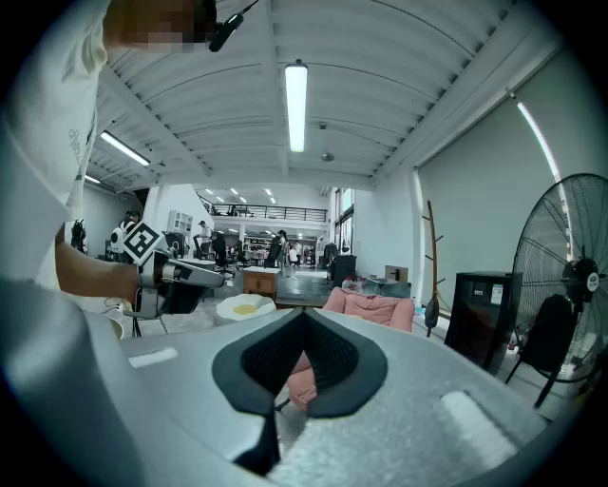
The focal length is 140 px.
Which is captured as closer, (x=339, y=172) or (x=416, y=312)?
(x=416, y=312)

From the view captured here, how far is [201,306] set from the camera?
6.554 ft

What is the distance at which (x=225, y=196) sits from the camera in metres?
4.25

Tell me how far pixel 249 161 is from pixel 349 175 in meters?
2.09

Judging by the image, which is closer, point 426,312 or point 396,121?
point 426,312

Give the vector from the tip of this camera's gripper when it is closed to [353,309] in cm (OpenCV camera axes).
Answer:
(36.7, 46.5, 85.6)

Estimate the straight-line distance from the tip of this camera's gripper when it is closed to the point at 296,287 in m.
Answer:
3.41

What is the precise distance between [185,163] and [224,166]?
3.024 feet

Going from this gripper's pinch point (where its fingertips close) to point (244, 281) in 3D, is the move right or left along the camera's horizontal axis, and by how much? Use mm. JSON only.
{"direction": "left", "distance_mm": 1069}

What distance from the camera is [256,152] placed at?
2269mm

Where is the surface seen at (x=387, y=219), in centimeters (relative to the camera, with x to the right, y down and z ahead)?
(151.8, -36.8, 242.2)

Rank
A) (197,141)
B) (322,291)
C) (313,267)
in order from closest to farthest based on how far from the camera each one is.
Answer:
1. (197,141)
2. (322,291)
3. (313,267)

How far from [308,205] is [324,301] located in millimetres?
3047

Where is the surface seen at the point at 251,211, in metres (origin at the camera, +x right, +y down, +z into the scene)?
(-1.759, -0.904, 4.496)

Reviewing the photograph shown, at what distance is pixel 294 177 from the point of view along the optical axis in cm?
284.1

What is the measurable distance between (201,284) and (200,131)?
2.65 m

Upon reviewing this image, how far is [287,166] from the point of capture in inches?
99.14

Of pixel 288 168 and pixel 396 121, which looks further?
pixel 288 168

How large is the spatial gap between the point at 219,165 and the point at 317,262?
3896mm

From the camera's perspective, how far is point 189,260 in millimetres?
2447

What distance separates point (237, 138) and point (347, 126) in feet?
5.50

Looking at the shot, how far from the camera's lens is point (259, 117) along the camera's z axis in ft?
4.91

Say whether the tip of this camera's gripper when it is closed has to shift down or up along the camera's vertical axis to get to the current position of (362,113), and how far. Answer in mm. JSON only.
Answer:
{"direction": "up", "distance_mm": 1622}

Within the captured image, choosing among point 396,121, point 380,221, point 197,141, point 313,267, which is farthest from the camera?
point 313,267

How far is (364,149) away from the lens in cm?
206.7

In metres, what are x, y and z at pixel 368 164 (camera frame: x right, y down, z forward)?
(1.224, -1.454, 2.460)

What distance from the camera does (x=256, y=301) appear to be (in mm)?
2146
